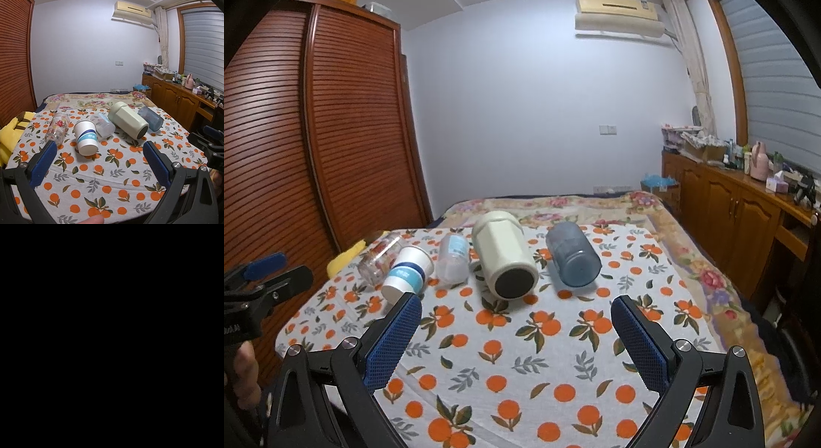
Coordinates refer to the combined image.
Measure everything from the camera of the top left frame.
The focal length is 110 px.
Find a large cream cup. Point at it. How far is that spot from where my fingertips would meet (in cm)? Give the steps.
Where the fingertips would meet: at (100, 139), depth: about 13.1 cm
Large cream cup: at (127, 123), depth: about 33.6 cm
Ahead = object depth - fingertip depth = 33.6 - 13.1 = 20.5 cm
Right of the fingertips: about 8.6 cm
Down from the fingertips: about 0.3 cm
Distance = sqrt(ahead^2 + right^2 + down^2) = sqrt(20.5^2 + 8.6^2 + 0.3^2) = 22.2 cm
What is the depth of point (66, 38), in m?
1.74
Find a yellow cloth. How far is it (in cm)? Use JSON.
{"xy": [10, 133], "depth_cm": 41.2}
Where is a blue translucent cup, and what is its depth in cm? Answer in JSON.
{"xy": [150, 120], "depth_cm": 37.9}
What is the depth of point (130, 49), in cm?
204.7
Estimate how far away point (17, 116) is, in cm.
52.6
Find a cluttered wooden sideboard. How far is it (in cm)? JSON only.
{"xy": [181, 100], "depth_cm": 129.4}
